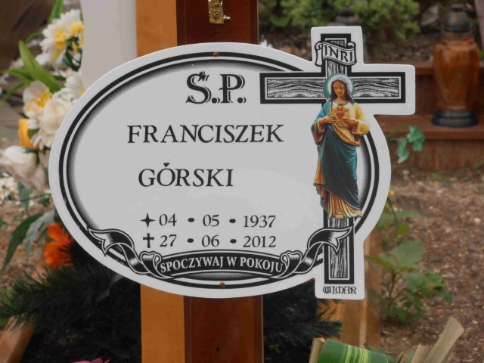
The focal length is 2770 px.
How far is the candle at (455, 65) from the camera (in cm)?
657.0
